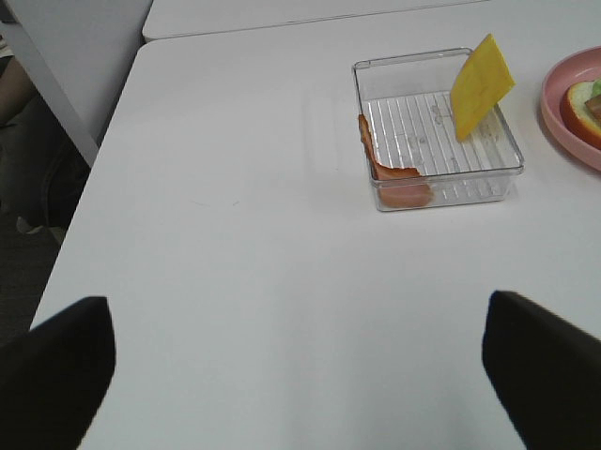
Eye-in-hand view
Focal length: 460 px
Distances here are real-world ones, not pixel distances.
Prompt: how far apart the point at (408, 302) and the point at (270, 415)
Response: ~140 millimeters

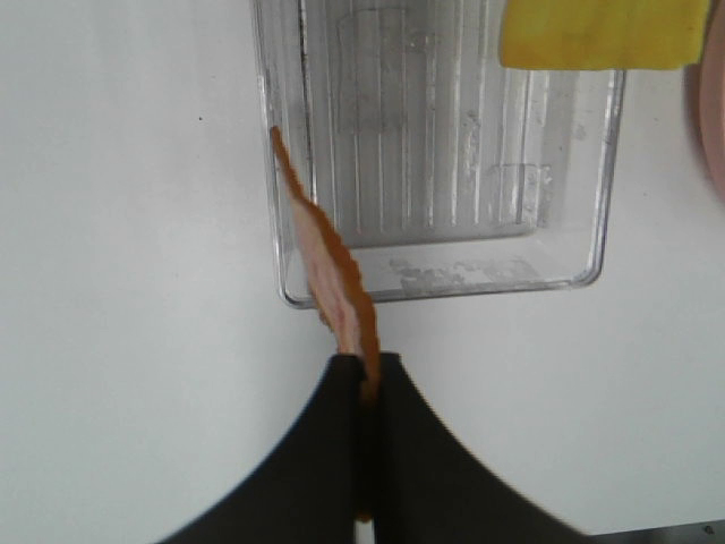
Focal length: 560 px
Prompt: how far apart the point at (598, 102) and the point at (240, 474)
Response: ~259 millimeters

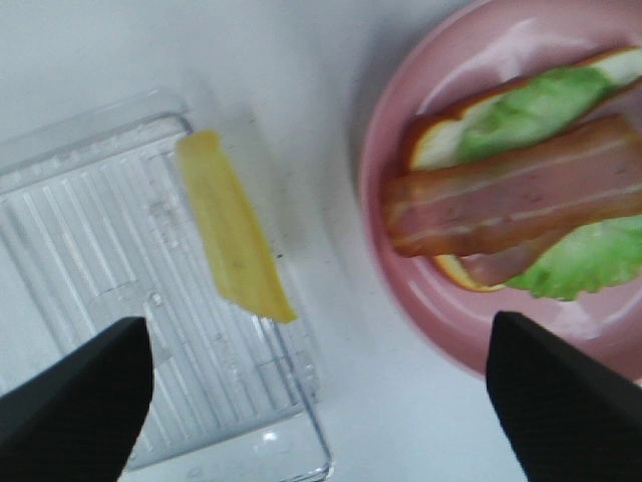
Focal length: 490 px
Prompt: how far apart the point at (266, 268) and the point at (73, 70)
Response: ~150 millimeters

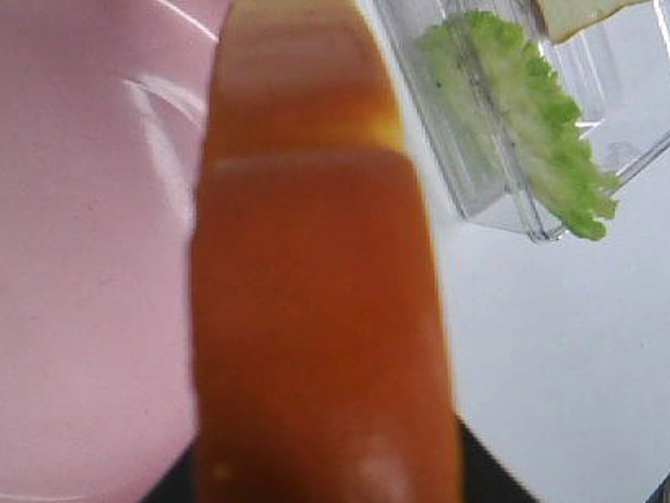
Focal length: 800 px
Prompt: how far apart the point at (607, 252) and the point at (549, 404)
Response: ~91 millimeters

